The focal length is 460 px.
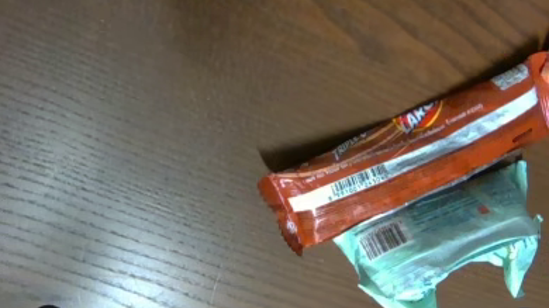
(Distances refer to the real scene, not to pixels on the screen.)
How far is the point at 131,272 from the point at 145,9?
0.139 metres

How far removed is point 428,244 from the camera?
23.8cm

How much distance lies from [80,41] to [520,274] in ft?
0.847

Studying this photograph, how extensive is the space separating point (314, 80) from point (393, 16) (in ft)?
0.174

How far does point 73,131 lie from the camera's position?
225mm

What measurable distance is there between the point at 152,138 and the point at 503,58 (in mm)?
200

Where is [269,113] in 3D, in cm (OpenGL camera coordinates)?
(-0.2, 2.1, -24.2)

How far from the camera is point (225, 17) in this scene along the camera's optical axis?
22.4 centimetres

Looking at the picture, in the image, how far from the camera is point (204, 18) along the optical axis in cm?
22.2

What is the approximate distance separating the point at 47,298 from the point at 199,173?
0.108 meters

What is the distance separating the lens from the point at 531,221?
0.801 feet

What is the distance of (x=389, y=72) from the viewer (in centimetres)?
24.8

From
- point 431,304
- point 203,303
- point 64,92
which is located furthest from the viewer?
point 203,303

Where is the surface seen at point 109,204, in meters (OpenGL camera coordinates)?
(-0.086, -0.027, -0.238)

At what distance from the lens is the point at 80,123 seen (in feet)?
0.736

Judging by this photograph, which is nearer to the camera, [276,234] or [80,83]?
[80,83]

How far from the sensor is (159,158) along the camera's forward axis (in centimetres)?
23.7

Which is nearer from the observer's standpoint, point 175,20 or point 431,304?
point 175,20

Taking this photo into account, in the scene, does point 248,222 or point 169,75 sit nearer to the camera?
point 169,75

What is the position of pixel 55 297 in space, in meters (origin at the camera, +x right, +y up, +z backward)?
(-0.119, -0.078, -0.247)

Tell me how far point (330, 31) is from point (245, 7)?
1.76 inches

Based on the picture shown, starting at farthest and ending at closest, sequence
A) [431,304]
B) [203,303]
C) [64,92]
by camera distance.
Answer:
[203,303]
[431,304]
[64,92]

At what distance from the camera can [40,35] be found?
21.0 centimetres
